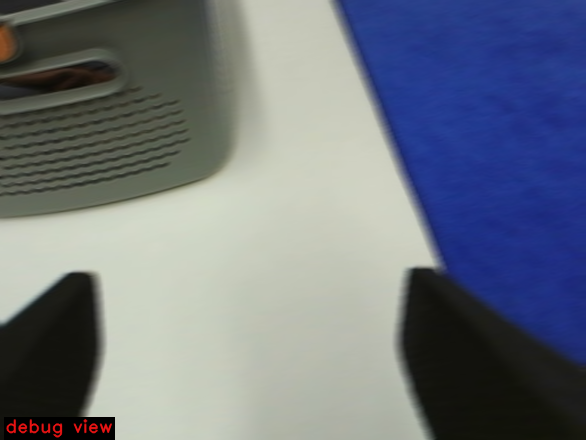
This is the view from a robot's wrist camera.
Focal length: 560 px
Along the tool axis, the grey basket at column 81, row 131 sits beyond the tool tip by 26.2 cm.
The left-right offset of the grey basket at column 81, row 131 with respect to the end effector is 10.9 cm to the left.
